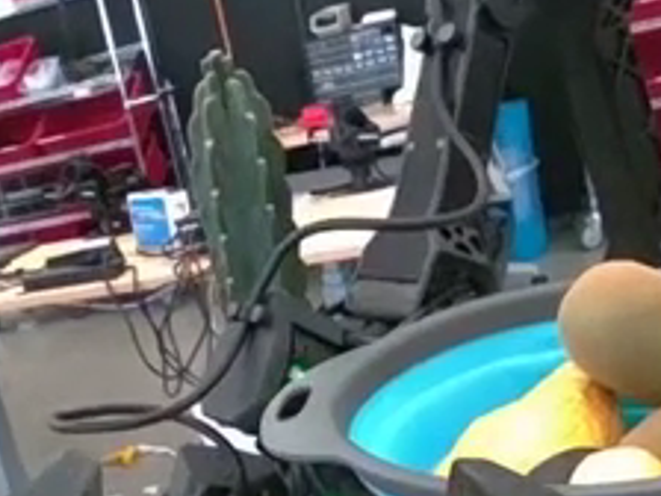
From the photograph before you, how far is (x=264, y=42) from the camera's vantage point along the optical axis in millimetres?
5290

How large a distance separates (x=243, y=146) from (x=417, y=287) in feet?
0.683

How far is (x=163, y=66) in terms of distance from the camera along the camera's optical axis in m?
5.337

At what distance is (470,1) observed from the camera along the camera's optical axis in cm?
58.6

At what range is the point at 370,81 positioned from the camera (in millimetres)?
5054

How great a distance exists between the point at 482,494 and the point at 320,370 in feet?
1.113

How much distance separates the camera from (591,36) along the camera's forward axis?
635 millimetres

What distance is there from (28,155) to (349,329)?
16.732ft

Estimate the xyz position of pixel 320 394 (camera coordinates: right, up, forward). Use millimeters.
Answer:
(-5, -62, 402)

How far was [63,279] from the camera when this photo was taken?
2.461m

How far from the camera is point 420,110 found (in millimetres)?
609

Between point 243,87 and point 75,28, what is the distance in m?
4.989

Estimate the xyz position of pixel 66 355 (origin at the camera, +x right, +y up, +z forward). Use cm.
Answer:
(-126.0, -50.9, 440.2)

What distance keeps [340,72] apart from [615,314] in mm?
4789

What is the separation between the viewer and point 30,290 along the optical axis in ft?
7.947

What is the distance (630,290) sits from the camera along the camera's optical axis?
1.221 ft

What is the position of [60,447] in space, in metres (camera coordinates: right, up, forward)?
(-1.012, -0.743, 3.429)
